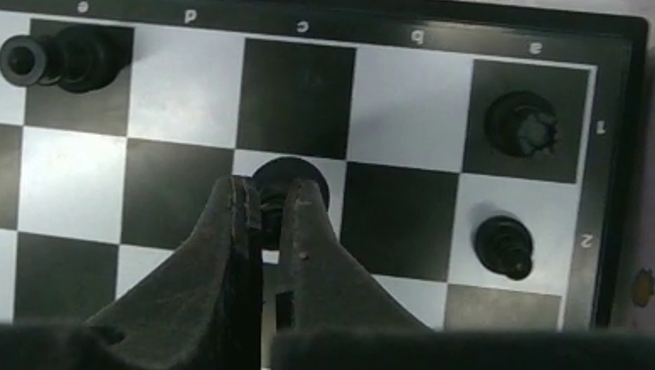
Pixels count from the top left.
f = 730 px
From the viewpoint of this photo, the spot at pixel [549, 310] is 0.210m away.
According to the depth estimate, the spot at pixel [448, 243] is 0.208m from the camera.
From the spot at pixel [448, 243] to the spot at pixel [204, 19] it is 0.093m.
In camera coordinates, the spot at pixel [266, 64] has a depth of 0.202m.
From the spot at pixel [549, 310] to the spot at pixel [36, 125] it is 0.156m.
